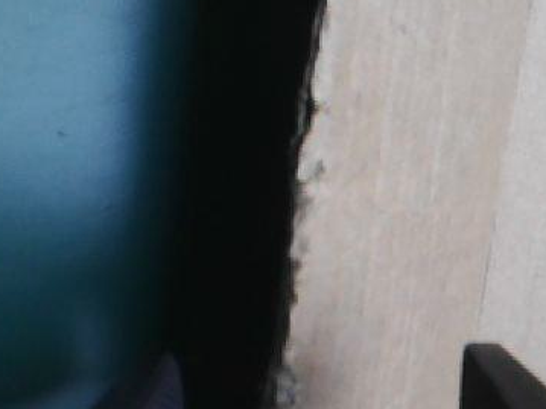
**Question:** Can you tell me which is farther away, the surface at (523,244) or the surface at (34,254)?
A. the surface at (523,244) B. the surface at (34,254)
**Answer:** A

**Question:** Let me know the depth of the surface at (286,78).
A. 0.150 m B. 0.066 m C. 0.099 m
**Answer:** A

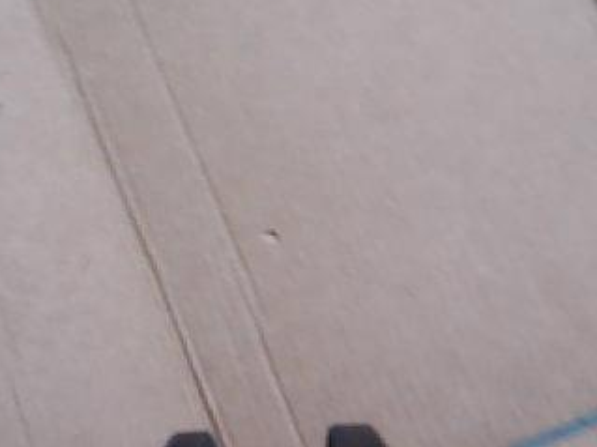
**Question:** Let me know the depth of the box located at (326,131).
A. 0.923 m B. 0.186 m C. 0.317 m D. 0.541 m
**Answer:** C

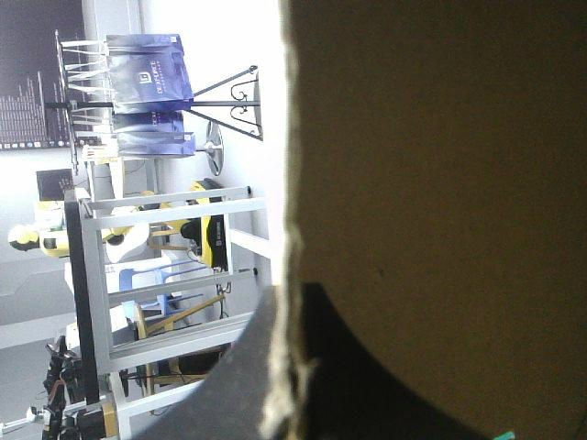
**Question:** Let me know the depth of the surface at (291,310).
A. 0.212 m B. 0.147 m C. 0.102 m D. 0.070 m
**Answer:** C

